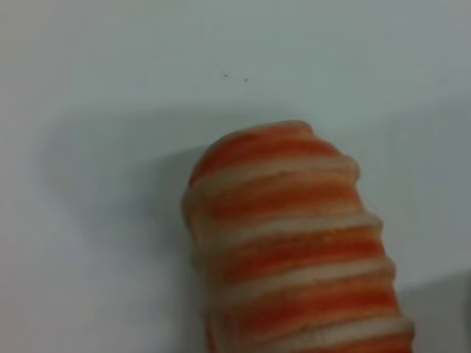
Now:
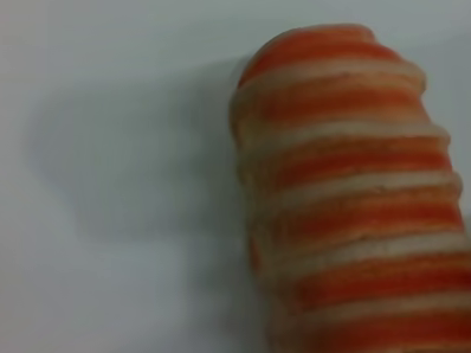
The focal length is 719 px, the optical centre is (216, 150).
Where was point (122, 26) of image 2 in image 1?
[88, 123]
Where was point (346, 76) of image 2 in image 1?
[283, 175]
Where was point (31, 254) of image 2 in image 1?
[9, 343]
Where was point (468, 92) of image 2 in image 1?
[406, 171]
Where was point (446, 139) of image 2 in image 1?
[378, 225]
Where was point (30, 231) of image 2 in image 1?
[8, 322]
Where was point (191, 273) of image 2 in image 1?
out of view
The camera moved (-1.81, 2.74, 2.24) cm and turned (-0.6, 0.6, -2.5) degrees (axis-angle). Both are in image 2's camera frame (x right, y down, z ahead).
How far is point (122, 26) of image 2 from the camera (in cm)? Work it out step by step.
Same point in image 1: (88, 123)
Lens distortion: small
Without the rotation = (88, 123) rotated by (0.6, -0.6, 2.5) degrees = (82, 110)
Shift in y = 110 - 26 = 84 px
Pixels from centre = 110 - 150 = -40 px
Depth = (focal length × move down - pixels from centre × move ahead) / shift = (719 × 2.74 - (-40) × 2.24) / 84 = (1970.06 - (-89.6)) / 84 = 2059.66 / 84 = 24.5 cm
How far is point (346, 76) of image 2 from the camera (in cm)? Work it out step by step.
Same point in image 1: (283, 175)
Lens distortion: small
Without the rotation = (283, 175) rotated by (0.6, -0.6, 2.5) degrees = (274, 170)
Shift in y = 170 - 76 = 94 px
Pixels from centre = 170 - 150 = 20 px
Depth = (focal length × move down - pixels from centre × move ahead) / shift = (719 × 2.74 - 20 × 2.24) / 94 = (1970.06 - 44.8) / 94 = 1925.26 / 94 = 20.5 cm
